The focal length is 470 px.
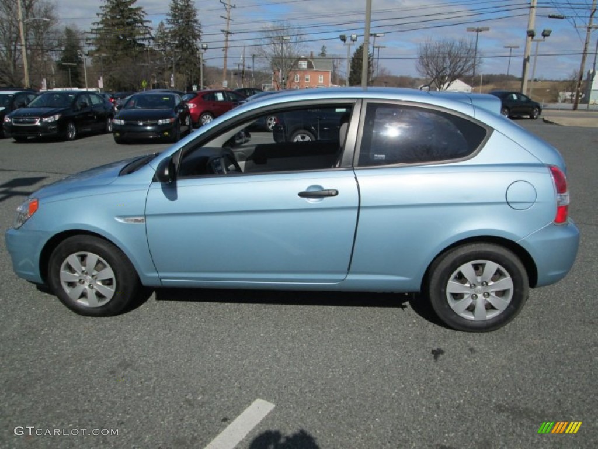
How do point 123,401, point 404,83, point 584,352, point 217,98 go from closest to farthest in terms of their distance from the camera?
point 123,401, point 584,352, point 217,98, point 404,83

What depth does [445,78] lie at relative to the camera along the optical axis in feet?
141

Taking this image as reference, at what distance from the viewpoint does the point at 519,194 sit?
10.2 ft

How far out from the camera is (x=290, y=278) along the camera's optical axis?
11.1 ft

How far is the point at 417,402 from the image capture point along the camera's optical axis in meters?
2.64

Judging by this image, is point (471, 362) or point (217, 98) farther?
point (217, 98)

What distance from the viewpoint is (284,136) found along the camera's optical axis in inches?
185

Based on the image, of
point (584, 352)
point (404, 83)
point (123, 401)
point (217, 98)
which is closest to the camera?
point (123, 401)

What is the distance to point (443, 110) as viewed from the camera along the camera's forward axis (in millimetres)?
3264

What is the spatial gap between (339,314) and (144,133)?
38.9 ft

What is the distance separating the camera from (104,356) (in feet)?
10.1

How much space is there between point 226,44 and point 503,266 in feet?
172

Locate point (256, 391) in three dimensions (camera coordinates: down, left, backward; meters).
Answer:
(0.98, 0.25, -2.73)

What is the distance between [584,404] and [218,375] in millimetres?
2114

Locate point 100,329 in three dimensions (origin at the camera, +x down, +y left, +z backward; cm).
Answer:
(77, 146, -342)

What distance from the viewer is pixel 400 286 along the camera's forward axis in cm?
334

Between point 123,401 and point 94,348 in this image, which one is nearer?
point 123,401

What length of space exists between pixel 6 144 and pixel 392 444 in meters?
16.1

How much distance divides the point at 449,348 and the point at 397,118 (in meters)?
1.63

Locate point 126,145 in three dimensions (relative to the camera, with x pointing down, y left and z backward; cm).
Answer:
(-247, 539, -1455)

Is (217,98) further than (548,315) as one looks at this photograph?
Yes

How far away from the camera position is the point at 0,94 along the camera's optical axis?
17.4m

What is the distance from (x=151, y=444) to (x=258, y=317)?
4.55 feet
